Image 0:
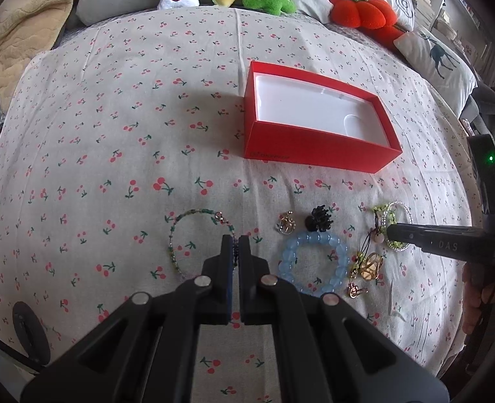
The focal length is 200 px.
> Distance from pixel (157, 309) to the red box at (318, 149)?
around 17.9 cm
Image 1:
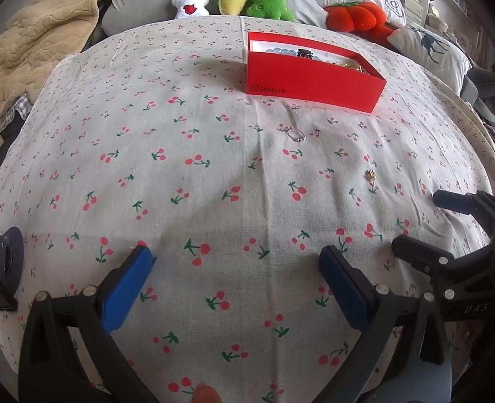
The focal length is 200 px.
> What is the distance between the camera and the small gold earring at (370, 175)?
around 15.1 cm
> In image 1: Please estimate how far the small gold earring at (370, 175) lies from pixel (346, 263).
around 10.1 cm
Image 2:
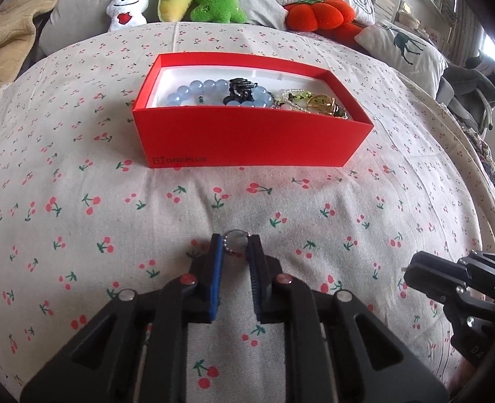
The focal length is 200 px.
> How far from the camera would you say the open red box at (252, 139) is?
around 13.1 cm
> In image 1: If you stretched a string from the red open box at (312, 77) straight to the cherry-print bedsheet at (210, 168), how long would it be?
around 16.0 cm
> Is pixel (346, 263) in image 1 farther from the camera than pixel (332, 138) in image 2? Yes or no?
no
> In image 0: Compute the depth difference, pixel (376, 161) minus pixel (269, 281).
around 11.6 cm
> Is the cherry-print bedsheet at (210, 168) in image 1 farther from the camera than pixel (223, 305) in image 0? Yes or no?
yes
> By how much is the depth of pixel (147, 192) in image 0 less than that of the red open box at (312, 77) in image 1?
2.9 cm
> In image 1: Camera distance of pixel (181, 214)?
around 12.0 cm
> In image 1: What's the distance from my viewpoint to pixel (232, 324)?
around 8.6 cm
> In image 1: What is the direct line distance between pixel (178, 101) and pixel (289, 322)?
around 21.1 cm
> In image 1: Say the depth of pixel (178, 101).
around 18.0 cm
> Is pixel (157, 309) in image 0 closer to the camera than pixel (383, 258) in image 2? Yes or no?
yes
